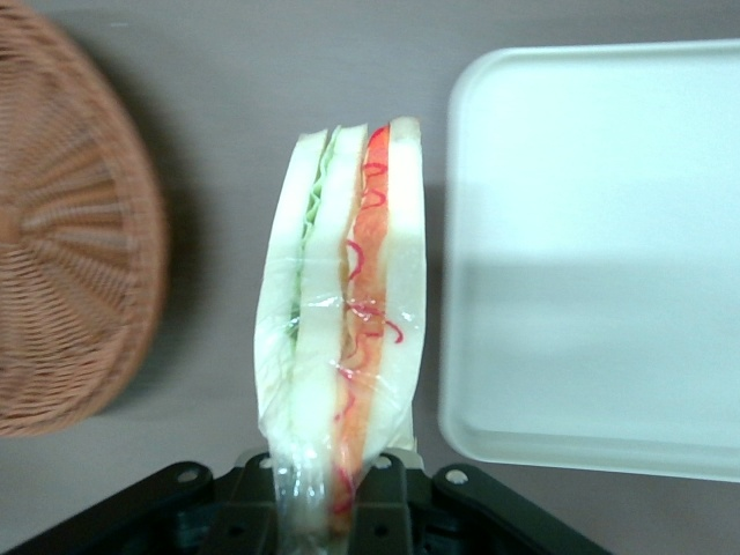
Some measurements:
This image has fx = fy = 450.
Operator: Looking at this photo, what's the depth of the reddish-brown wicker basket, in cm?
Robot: 31.8 cm, roughly.
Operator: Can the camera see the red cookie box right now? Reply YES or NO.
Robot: NO
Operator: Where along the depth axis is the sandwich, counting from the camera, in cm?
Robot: It's 12.3 cm away.
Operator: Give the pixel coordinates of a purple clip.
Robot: I can't see the purple clip here.
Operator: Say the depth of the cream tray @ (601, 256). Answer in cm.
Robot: Roughly 28.0 cm.
